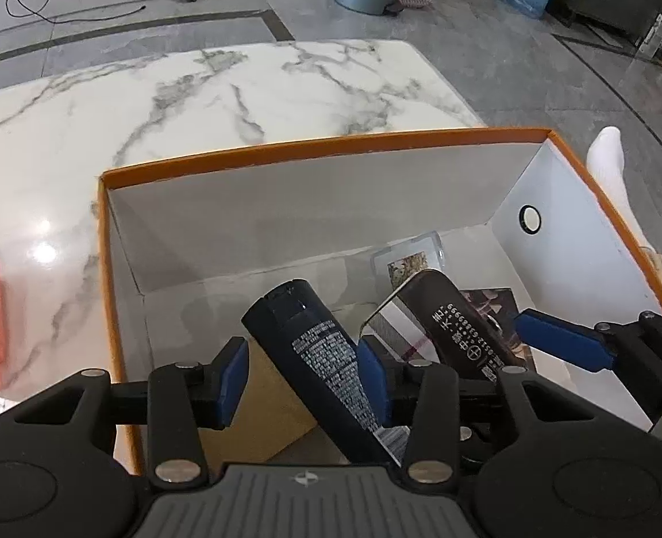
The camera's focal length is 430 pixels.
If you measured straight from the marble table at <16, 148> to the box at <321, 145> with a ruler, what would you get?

0.303 meters

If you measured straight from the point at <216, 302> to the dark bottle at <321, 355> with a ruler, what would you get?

0.097 meters

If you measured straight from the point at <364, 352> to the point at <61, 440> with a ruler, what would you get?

0.095 meters

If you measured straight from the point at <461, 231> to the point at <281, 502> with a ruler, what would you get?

0.316 meters

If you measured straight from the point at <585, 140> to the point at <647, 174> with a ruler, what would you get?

0.335 meters

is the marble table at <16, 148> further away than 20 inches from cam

No

